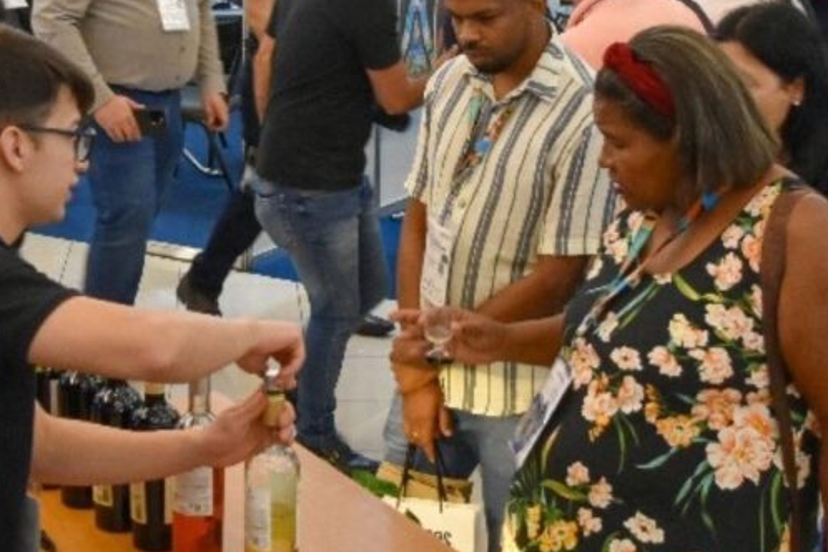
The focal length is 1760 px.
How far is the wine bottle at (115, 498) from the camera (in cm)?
259.0
